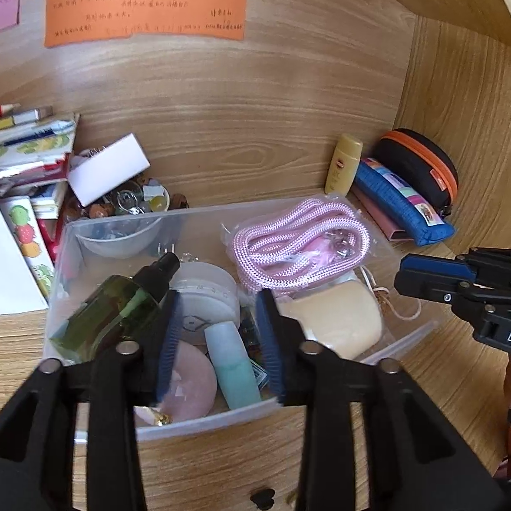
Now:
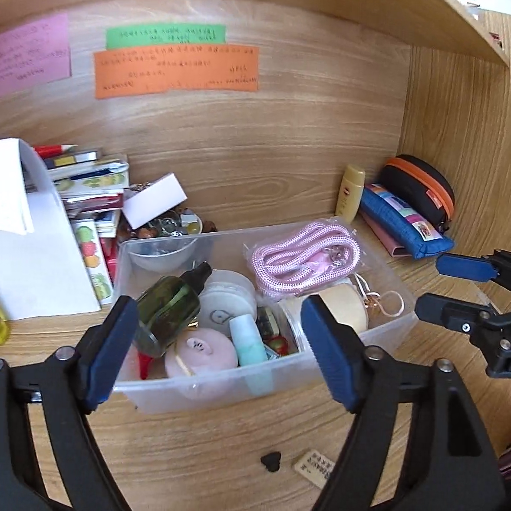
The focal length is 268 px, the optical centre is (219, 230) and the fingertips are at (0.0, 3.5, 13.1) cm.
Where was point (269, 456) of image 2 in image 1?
[260, 493]
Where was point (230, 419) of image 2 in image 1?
[211, 450]
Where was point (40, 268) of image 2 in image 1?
out of view
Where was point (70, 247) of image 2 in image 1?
[2, 233]
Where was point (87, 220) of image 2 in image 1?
[22, 197]
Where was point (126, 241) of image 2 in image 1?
[74, 221]
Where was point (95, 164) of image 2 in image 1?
[36, 125]
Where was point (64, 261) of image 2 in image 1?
out of view
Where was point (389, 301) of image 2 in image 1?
[402, 301]
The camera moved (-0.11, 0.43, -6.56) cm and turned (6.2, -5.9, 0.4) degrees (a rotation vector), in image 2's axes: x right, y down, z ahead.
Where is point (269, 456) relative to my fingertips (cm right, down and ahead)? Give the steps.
Match in image 1: (260, 493)
Lens distortion: too large to triangulate
Depth: about 14.8 cm
Right of the camera: about 3.8 cm
Down from the camera: about 17.4 cm
From the fingertips = (right, down, depth) - fingertips = (3.8, 17.4, 14.8) - (0.0, 3.5, 13.1) = (3.8, 13.9, 1.7) cm
Would closing now pinch that exact spot? no
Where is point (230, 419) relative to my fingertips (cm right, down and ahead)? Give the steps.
Match in image 1: (211, 450)
Lens distortion: too large to triangulate
Depth: about 18.4 cm
Right of the camera: about 0.9 cm
Down from the camera: about 15.9 cm
From the fingertips = (right, down, depth) - fingertips = (0.9, 15.9, 18.4) - (0.0, 3.5, 13.1) = (0.9, 12.4, 5.3) cm
Would closing now pinch that exact spot? no
